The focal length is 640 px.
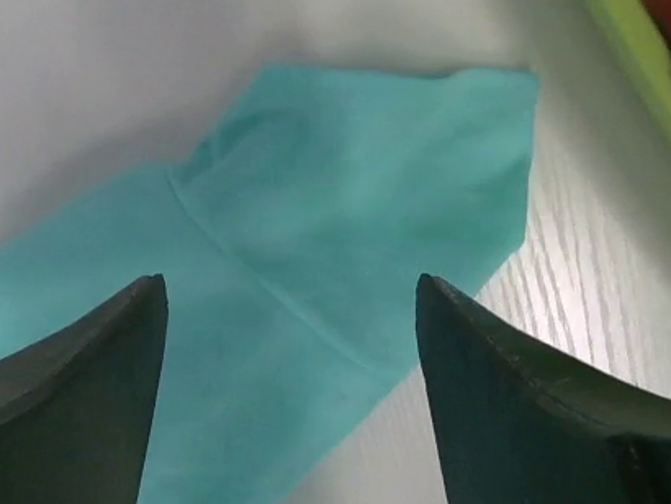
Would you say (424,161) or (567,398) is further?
(424,161)

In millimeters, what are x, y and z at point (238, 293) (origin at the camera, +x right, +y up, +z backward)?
(-42, -18, -272)

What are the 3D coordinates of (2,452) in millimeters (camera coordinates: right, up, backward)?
(-35, -21, -66)

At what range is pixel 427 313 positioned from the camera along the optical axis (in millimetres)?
138

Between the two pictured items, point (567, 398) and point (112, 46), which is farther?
point (112, 46)

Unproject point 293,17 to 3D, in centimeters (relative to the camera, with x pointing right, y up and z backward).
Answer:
(-1.7, 9.5, -25.4)

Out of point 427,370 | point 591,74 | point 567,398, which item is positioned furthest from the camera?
point 591,74

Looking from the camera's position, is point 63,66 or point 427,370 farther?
point 63,66

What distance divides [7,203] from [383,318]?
171 mm

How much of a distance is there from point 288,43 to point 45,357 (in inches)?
7.56

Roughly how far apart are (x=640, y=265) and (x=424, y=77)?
0.115 metres

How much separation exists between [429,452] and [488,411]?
19.3 centimetres

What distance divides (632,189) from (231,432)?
0.638 feet

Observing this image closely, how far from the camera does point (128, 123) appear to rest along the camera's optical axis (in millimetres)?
263

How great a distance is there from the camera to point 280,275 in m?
0.270

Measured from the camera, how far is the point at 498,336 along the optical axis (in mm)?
105

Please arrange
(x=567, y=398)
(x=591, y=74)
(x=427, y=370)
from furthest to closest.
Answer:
1. (x=591, y=74)
2. (x=427, y=370)
3. (x=567, y=398)

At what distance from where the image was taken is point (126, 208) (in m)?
0.268

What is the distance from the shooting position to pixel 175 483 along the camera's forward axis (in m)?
0.287

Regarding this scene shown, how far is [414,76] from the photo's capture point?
255 mm

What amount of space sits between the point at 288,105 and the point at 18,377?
18.9cm

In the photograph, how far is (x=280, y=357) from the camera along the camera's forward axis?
275 mm

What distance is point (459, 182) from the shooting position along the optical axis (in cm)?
26.0
